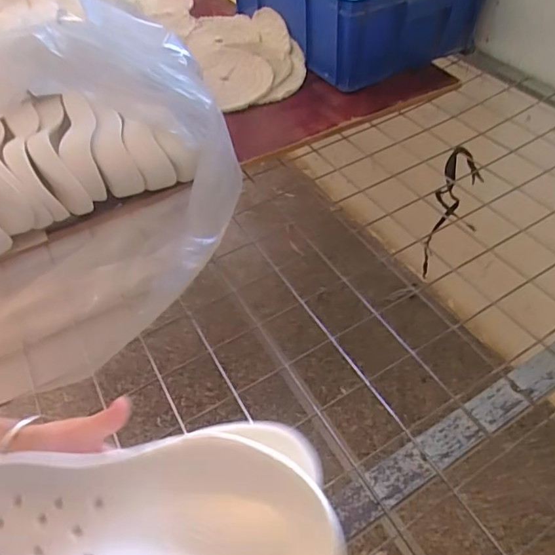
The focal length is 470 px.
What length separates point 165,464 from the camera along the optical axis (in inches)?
12.77

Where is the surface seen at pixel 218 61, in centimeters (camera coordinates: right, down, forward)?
(-11.9, -43.6, 94.1)

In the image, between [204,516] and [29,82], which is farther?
[29,82]

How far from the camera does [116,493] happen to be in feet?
1.057

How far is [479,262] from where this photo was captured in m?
0.636

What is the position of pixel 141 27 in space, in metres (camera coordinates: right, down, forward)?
(-0.222, -0.409, 0.759)

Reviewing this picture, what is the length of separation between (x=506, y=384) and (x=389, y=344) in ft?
3.039

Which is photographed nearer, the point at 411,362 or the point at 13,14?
the point at 13,14

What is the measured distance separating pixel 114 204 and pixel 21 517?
493mm

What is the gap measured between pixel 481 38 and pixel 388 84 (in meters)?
0.224

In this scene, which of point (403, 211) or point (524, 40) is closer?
point (403, 211)

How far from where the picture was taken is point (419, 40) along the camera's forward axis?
0.895 metres

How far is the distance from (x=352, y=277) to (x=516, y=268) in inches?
39.32

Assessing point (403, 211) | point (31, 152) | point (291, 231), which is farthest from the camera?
point (291, 231)

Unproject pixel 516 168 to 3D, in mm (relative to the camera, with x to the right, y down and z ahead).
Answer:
(382, -176, 748)

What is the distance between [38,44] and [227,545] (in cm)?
57.4

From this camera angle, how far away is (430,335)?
1458 mm

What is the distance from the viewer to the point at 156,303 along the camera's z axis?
62.3 centimetres

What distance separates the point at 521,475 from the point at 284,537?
1.109m

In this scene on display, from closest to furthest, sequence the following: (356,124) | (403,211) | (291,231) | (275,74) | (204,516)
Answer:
(204,516) → (403,211) → (356,124) → (275,74) → (291,231)

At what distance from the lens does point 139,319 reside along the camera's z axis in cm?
61.4

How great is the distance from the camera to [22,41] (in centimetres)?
55.5

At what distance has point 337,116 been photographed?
2.769ft
